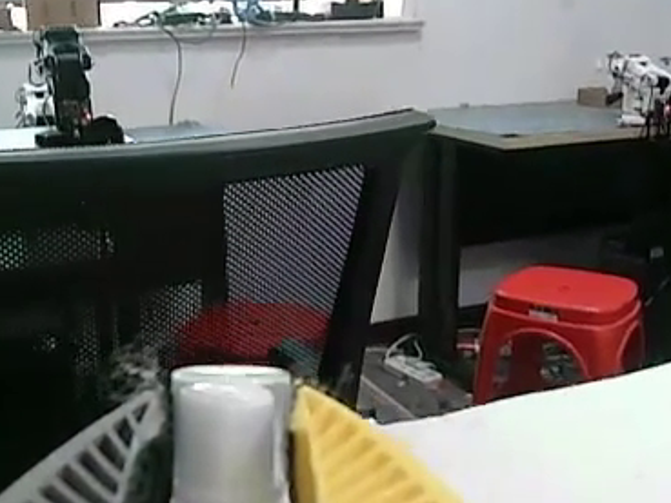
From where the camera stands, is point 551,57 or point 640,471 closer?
point 640,471

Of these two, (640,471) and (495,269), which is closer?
(640,471)

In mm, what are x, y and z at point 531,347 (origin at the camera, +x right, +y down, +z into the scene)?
(387, 191, 1714)

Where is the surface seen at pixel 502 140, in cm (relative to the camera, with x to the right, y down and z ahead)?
(36.2, -24.3, 186.4)

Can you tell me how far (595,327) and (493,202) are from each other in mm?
594

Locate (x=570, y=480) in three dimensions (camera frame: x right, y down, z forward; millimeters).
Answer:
(115, 114, 432)

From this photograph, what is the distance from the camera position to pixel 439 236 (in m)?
2.102

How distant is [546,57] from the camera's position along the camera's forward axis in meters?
2.351

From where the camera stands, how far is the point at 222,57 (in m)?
2.013

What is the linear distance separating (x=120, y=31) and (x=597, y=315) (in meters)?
1.210

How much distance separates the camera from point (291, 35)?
2062 millimetres

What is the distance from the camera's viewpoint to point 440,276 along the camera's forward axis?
6.947ft

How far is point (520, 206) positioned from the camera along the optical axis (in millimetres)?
2173

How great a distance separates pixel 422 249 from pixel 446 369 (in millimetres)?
307

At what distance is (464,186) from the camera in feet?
6.866

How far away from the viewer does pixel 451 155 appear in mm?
2052

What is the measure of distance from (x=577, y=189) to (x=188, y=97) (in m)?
1.022

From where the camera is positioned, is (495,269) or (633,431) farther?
(495,269)

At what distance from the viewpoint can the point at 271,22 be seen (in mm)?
2040

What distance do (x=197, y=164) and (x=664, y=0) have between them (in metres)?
2.236

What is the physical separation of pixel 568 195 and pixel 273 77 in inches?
32.02
